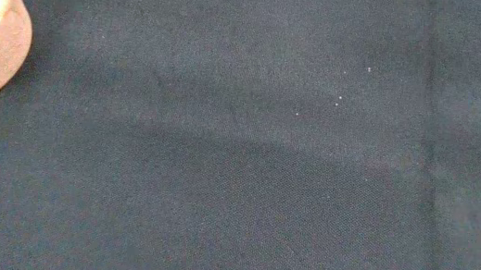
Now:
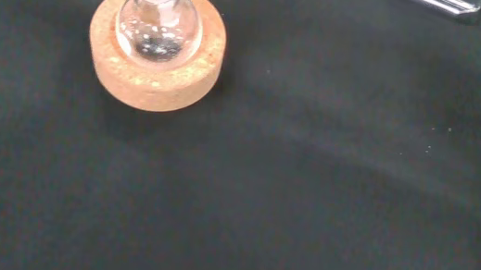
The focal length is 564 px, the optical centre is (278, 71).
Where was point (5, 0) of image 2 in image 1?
out of view
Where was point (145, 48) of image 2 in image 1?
out of view
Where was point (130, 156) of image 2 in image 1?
out of view
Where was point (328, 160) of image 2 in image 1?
[188, 141]
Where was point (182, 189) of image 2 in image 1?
out of view
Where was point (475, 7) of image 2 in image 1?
out of view
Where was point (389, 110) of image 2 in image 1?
[279, 58]
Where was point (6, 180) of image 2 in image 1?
out of view
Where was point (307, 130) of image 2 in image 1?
[156, 106]
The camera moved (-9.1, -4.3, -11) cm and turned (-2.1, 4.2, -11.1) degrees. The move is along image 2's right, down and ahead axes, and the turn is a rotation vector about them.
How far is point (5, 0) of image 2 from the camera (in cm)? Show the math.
Match in image 1: out of view, so can't triangulate
Depth by eye ≈ 35.7 cm
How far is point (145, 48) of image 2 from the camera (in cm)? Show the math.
Match in image 1: out of view, so can't triangulate
Depth by eye ≈ 32.4 cm
